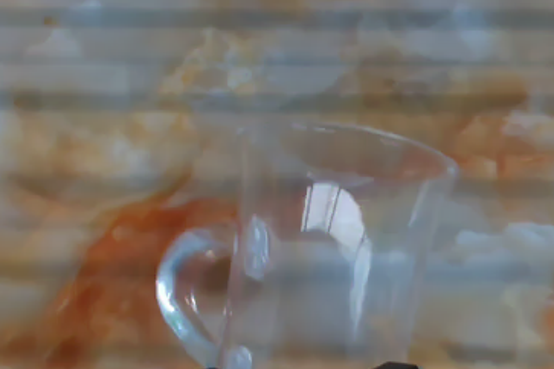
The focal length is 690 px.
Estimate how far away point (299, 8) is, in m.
0.33
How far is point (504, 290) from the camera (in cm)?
32.8
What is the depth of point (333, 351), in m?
0.33
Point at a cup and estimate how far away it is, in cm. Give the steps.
Position in the image: (347, 186)
Edge pixels: (208, 227), (420, 286)
Apparent size = √((420 − 208)² + (286 − 227)²) = 220 px
Physical size ≈ 10.5 cm
Distance from the camera = focal length × physical size / apparent size = 690 × 10.5 / 220 = 32.9 cm
